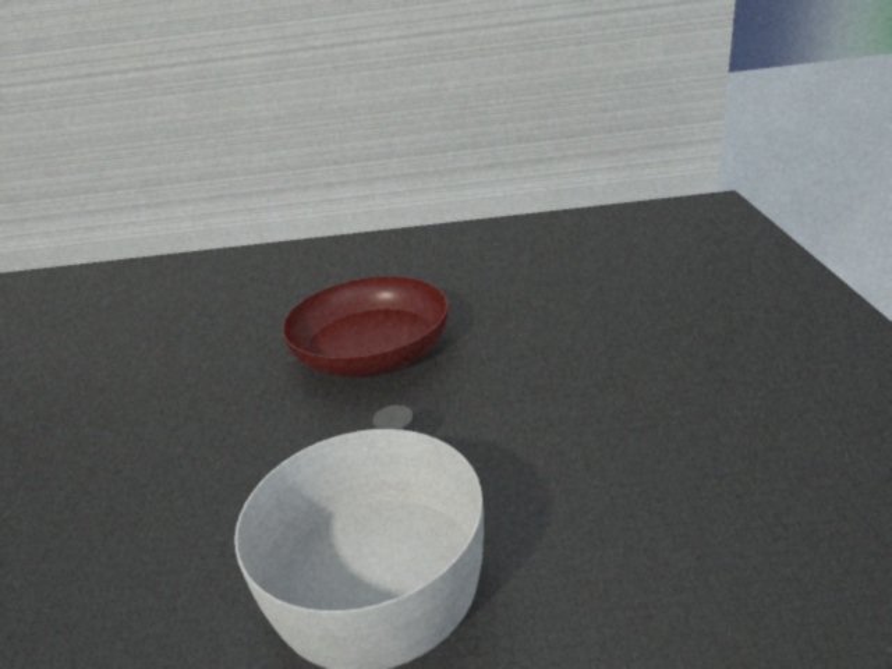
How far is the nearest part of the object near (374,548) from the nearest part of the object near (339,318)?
12.6 cm
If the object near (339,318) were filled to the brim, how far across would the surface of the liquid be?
14.3 cm
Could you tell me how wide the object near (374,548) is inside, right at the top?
12.8 cm
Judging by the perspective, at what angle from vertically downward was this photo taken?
60°
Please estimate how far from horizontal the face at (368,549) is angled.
0°
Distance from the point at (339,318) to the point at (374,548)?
29.6 cm
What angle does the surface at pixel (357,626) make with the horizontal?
88°
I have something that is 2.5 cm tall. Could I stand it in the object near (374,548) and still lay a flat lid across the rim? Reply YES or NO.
YES
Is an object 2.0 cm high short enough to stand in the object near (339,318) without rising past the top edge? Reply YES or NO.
YES
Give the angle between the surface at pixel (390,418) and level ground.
0°
